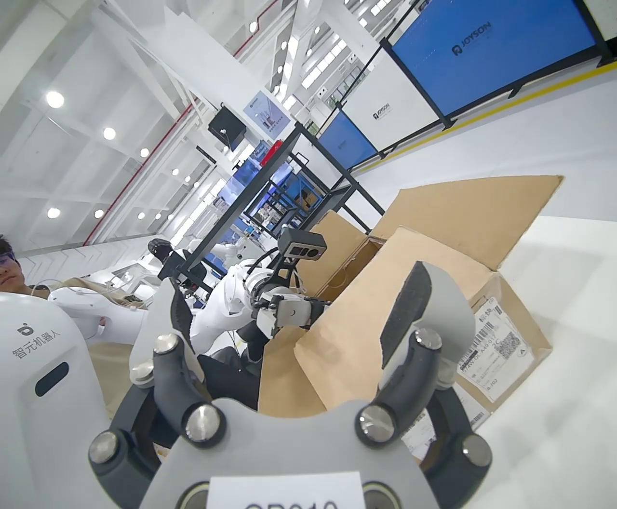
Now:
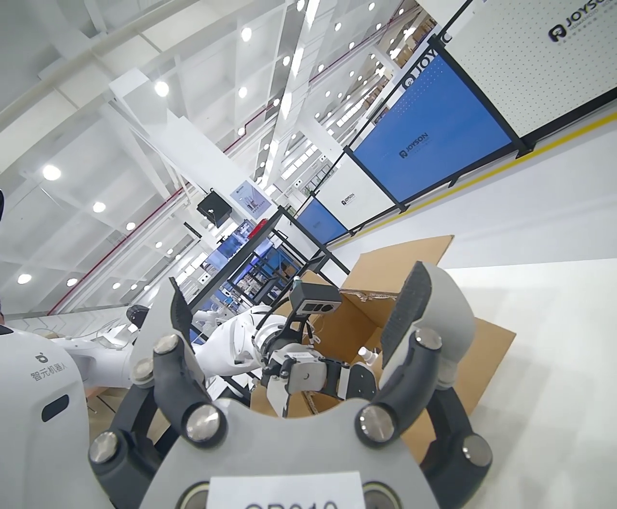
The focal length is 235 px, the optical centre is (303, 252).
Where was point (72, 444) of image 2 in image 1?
[78, 411]
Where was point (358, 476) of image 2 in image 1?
on the gripper
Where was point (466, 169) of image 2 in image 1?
[535, 75]
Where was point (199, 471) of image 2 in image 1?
on the gripper
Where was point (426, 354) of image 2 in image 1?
on the gripper
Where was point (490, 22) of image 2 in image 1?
out of view
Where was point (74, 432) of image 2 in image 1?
[80, 398]
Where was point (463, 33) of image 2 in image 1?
out of view
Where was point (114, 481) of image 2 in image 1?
on the gripper
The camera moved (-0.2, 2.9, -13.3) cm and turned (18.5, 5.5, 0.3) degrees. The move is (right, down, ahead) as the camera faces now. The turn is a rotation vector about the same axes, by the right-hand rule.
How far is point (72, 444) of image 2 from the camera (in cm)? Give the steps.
In image 1: (78, 411)
Lens distortion: too large to triangulate
Estimated depth ≈ 34.2 cm
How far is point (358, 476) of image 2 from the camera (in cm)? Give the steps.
In image 1: it moves with the camera, so can't triangulate
Estimated depth ≈ 5.0 cm
